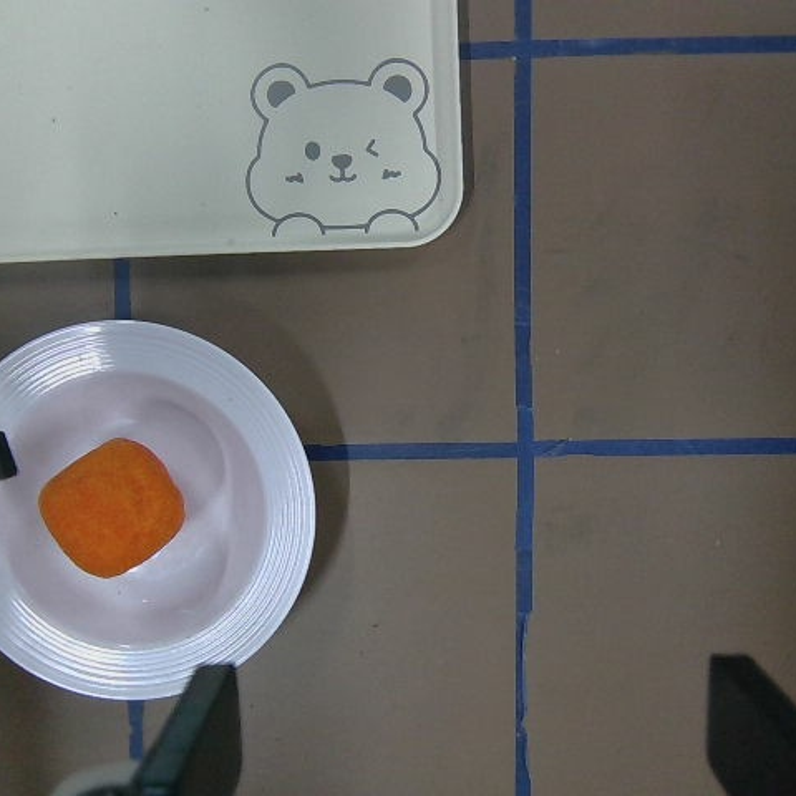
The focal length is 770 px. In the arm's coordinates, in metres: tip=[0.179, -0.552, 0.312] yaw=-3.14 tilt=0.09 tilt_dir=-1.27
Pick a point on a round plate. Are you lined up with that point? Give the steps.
Round plate: pixel (130, 637)
Spot straight below the gripper: (447, 491)
Error right in the picture: about -0.193 m
Error up in the picture: about -0.087 m
Picture right, in the arm's axes = (cos(yaw), sin(yaw)) = (cos(-3.14), sin(-3.14)) = (-1.000, -0.002)
Picture up, in the arm's axes = (-sin(yaw), cos(yaw)) = (0.002, -1.000)
Move = error right * picture right + error up * picture up = -0.193 * (-1.000, -0.002) + (-0.087) * (0.002, -1.000) = (0.193, 0.087) m
New position = tip + move = (0.179, -0.552) + (0.193, 0.087) = (0.372, -0.465) m
Distance to move = sqrt(0.193^2 + 0.087^2) = 0.212 m
Lined up (within 0.02 m)? 0.212 >= 0.02, so no
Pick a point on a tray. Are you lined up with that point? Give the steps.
Tray: pixel (70, 128)
Spot straight below the gripper: (447, 491)
Error right in the picture: about -0.221 m
Error up in the picture: about 0.219 m
Picture right, in the arm's axes = (cos(yaw), sin(yaw)) = (cos(-3.14), sin(-3.14)) = (-1.000, -0.002)
Picture up, in the arm's axes = (-sin(yaw), cos(yaw)) = (0.002, -1.000)
Move = error right * picture right + error up * picture up = -0.221 * (-1.000, -0.002) + 0.219 * (0.002, -1.000) = (0.221, -0.219) m
New position = tip + move = (0.179, -0.552) + (0.221, -0.219) = (0.400, -0.771) m
Distance to move = sqrt(0.221^2 + (-0.219)^2) = 0.311 m
Lined up (within 0.02 m)? 0.311 >= 0.02, so no
